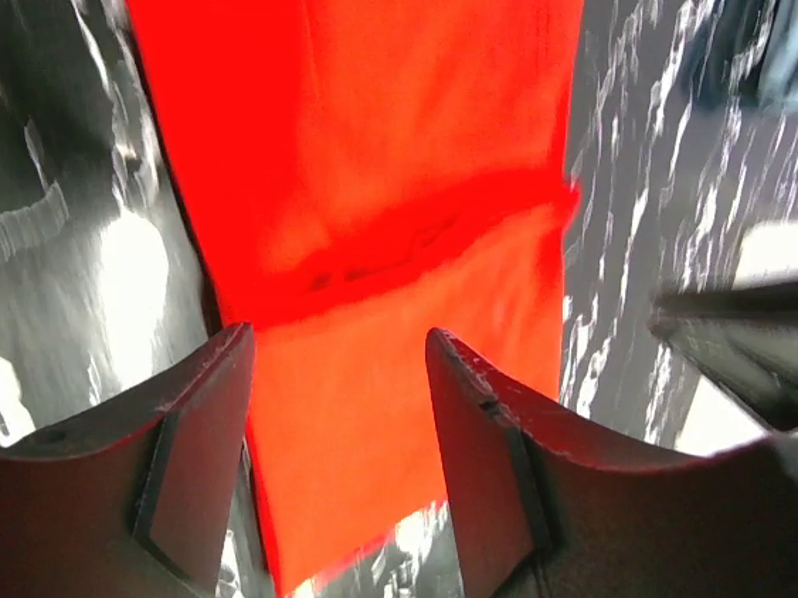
distance, fingertips to the cloth near (359, 206): 12.0 cm
